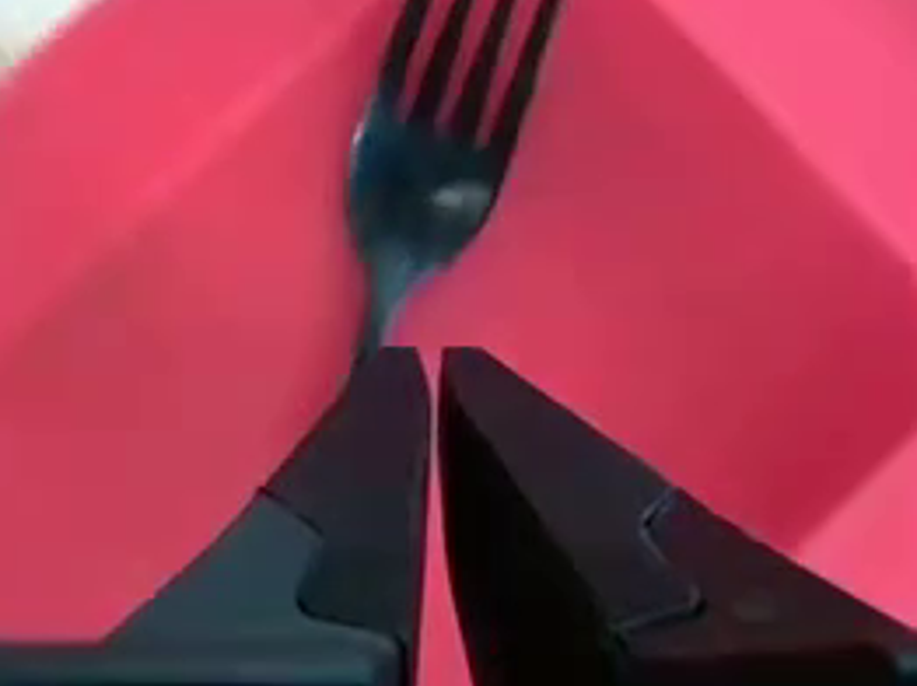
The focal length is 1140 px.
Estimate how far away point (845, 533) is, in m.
0.181
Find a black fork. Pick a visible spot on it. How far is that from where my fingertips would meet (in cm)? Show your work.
Where the fingertips would meet: pixel (453, 406), depth: about 10.9 cm
Black fork: pixel (432, 155), depth: about 18.2 cm
Ahead = object depth - fingertip depth = 18.2 - 10.9 = 7.3 cm
Right of the fingertips: about 0.4 cm
Down from the fingertips: about -2.7 cm
Total distance = sqrt(ahead^2 + right^2 + down^2) = sqrt(7.3^2 + 0.4^2 + (-2.7)^2) = 7.8 cm
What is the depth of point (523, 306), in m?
0.185
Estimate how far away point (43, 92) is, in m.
0.185
